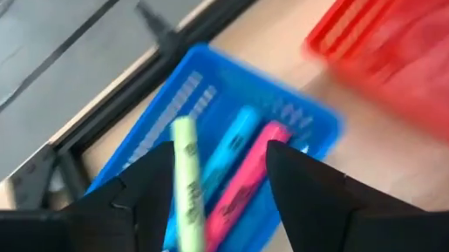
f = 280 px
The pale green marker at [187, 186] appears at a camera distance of 0.19 m.
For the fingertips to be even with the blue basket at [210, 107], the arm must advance 0.12 m.
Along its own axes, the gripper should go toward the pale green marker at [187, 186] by 0.02 m left and 0.06 m down.
